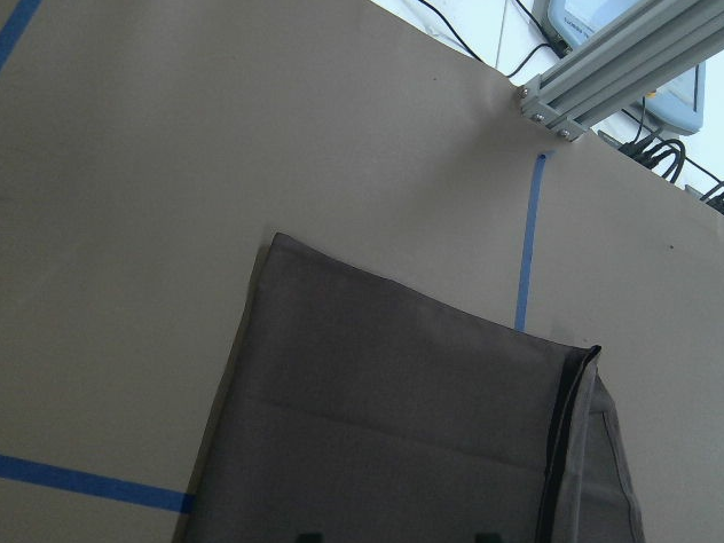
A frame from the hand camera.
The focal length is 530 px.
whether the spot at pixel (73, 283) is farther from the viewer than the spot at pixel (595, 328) No
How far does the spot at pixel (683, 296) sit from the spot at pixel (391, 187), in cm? 34.6 centimetres
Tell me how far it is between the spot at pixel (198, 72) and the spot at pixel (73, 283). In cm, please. 16.5 centimetres
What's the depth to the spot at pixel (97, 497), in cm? 28.0 centimetres
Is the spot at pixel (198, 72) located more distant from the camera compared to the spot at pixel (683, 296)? No
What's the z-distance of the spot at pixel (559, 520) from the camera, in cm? 40.6 centimetres
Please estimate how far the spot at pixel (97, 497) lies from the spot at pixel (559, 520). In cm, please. 32.5 centimetres
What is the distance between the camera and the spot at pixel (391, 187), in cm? 41.5 centimetres
